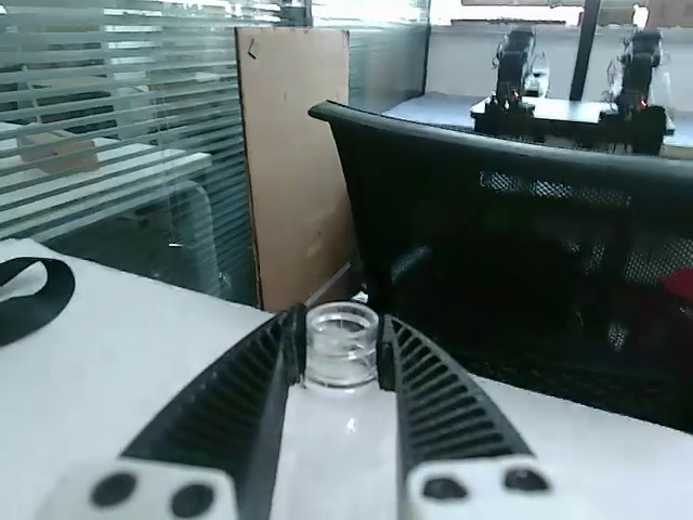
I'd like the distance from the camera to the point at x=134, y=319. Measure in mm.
~495 millimeters
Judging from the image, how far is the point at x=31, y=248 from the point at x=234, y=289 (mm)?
~526 millimeters
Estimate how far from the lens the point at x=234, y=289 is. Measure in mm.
~1103 millimeters
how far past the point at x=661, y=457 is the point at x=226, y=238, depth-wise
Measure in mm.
~698 millimeters
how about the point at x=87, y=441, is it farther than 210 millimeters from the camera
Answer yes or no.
Yes
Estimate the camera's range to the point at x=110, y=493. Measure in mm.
~72 millimeters
